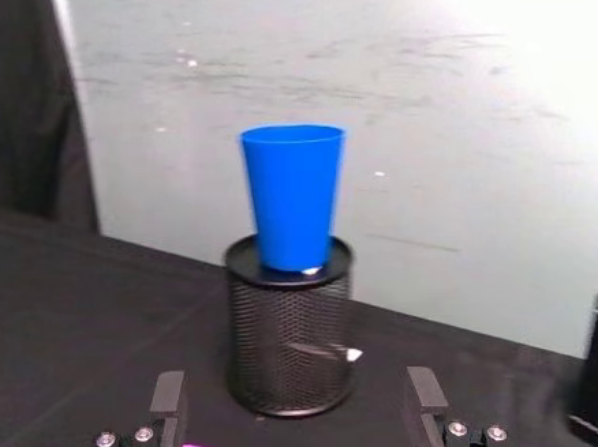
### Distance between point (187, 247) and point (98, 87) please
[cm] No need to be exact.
34 centimeters.

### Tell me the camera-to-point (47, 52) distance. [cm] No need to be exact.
95 centimeters.

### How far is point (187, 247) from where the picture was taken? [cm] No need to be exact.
99 centimeters.

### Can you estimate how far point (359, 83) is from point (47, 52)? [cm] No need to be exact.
61 centimeters.

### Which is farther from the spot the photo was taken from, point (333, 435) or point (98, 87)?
Point (98, 87).

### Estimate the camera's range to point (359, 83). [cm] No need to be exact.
71 centimeters.

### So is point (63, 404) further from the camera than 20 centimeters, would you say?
Yes.

